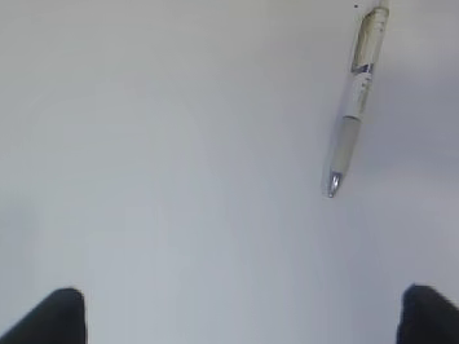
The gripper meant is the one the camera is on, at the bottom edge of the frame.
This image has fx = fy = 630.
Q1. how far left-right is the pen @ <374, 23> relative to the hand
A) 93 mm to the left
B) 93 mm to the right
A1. B) 93 mm to the right

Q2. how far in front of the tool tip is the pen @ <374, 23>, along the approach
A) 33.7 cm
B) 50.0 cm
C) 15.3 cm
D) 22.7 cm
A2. A) 33.7 cm

